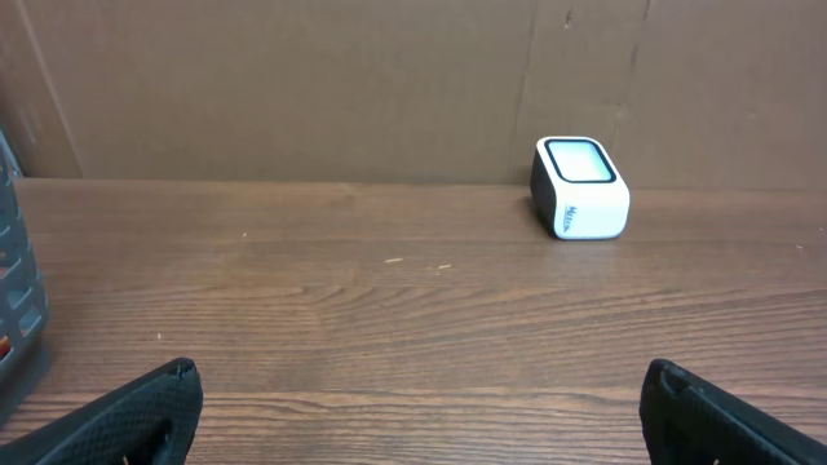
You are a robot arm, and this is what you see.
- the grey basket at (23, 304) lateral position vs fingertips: Left by 0.25 m.
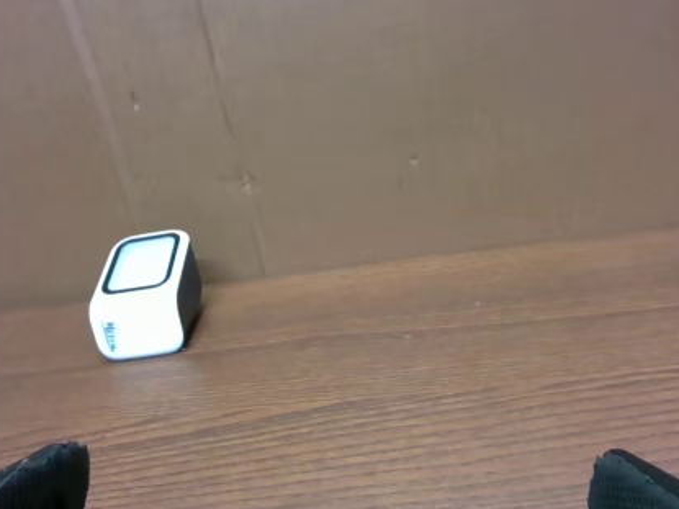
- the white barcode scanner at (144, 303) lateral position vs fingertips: Left by 0.19 m.
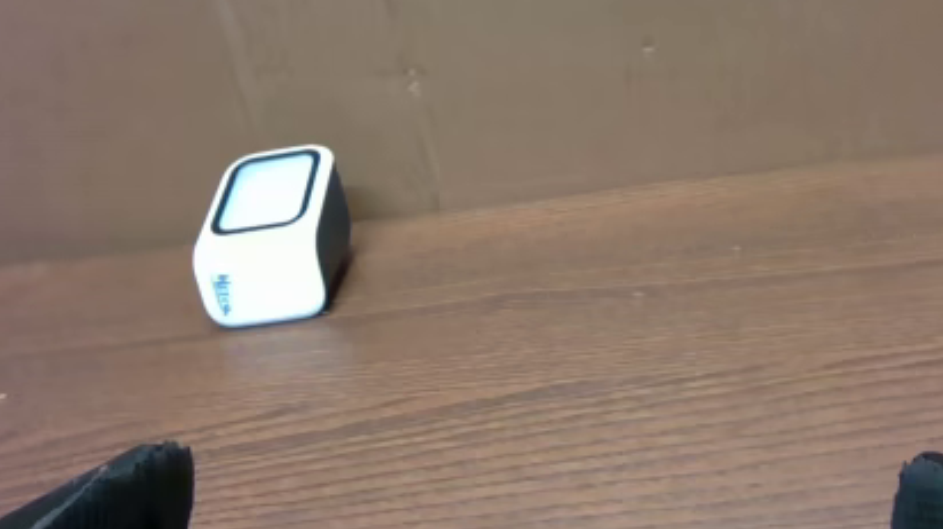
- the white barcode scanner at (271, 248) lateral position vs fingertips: Left by 0.19 m.
